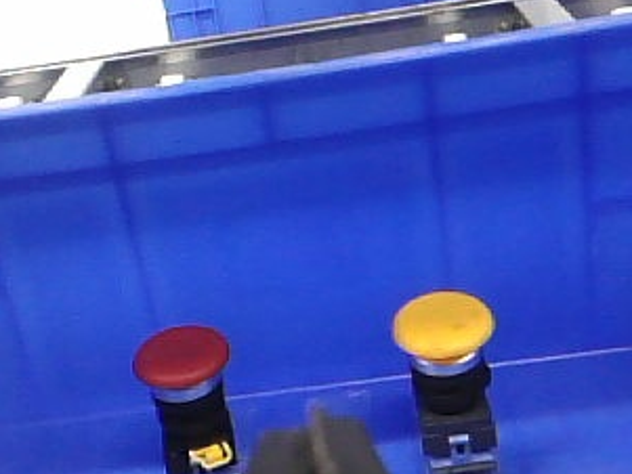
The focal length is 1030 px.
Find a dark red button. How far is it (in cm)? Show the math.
Position in the image: (183, 357)
Edge pixels: (135, 357), (227, 357)
Span in the image = 227 - 135 = 92 px
Actual span ≈ 3.8 cm
Distance from the camera = focal length × actual span / span in the image = 1030 × 3.8 / 92 = 42.5 cm
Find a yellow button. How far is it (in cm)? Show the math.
Position in the image: (439, 326)
Edge pixels: (393, 327), (494, 327)
Span in the image = 494 - 393 = 101 px
Actual span ≈ 3.8 cm
Distance from the camera = focal length × actual span / span in the image = 1030 × 3.8 / 101 = 38.8 cm
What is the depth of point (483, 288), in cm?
47.8
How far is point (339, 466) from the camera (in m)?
0.100
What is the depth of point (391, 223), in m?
0.464
